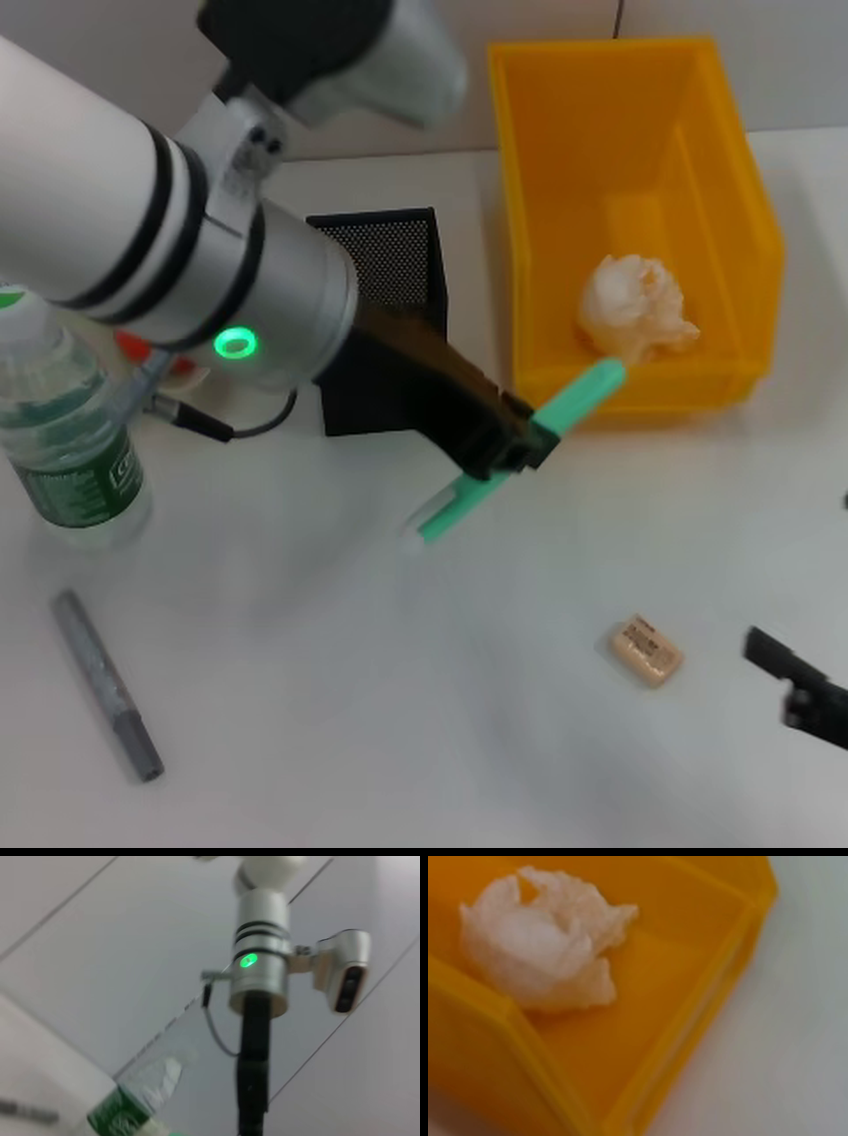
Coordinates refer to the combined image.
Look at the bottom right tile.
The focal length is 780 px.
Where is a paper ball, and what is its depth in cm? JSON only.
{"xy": [545, 938], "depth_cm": 32.3}
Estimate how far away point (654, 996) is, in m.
0.367
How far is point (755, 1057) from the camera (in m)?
0.360
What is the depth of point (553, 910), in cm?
34.3
